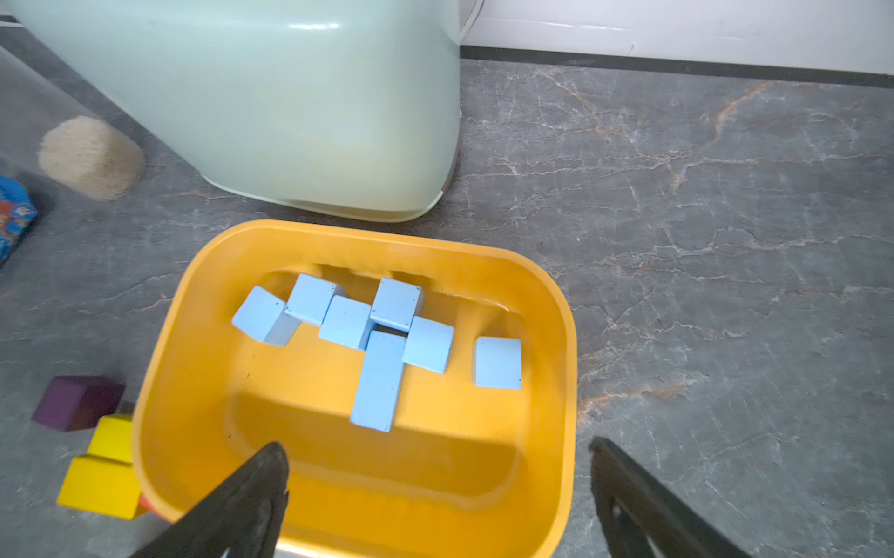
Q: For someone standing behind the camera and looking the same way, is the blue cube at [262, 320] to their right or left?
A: left
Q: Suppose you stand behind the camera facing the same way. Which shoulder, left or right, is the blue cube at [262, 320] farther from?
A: right
